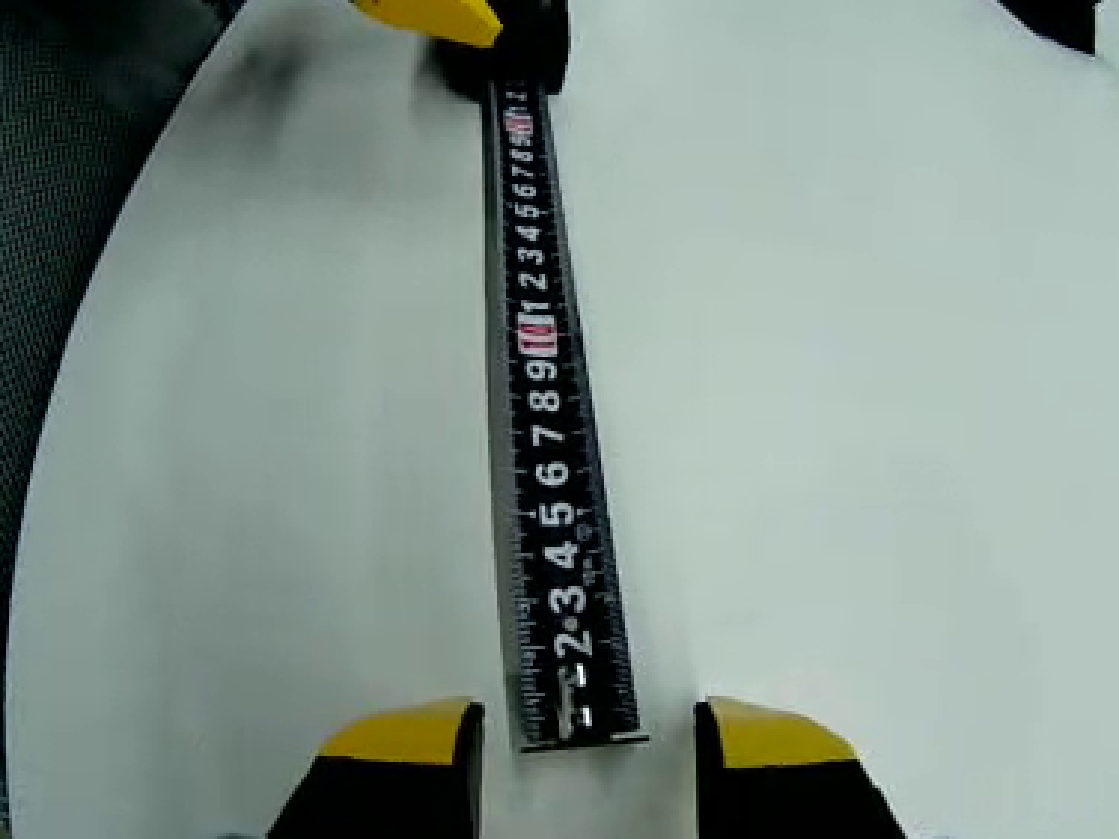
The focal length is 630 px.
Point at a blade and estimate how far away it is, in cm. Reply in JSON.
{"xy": [552, 426], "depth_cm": 15.4}
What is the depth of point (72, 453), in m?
0.16
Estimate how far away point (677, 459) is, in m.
0.16
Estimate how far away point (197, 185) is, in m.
0.22
